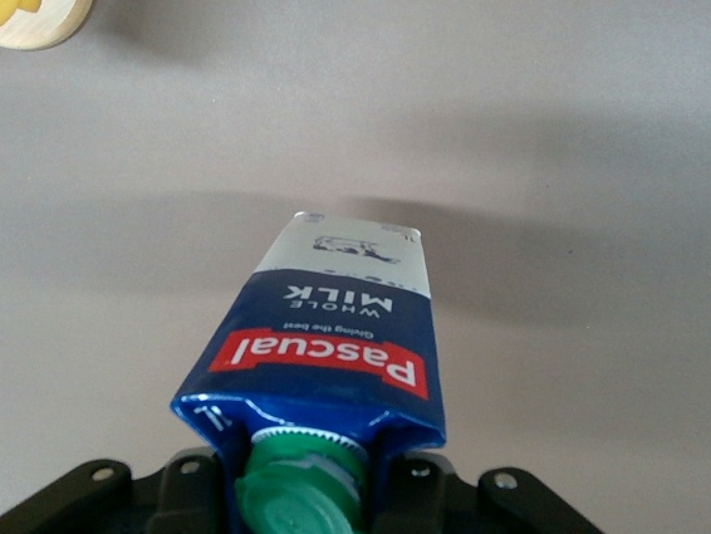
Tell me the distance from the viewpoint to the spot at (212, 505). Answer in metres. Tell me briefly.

Roughly 0.102 m.

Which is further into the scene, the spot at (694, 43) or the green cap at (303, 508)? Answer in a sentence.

It would be the spot at (694, 43).

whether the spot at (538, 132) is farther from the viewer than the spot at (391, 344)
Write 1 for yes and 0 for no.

1

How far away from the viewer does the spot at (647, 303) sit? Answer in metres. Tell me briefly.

About 0.402 m.

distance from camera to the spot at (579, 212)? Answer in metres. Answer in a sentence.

Its depth is about 0.381 m.

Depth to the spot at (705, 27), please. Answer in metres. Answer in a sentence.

It's 0.331 m away.

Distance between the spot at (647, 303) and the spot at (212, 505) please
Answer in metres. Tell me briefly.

Approximately 0.405 m.

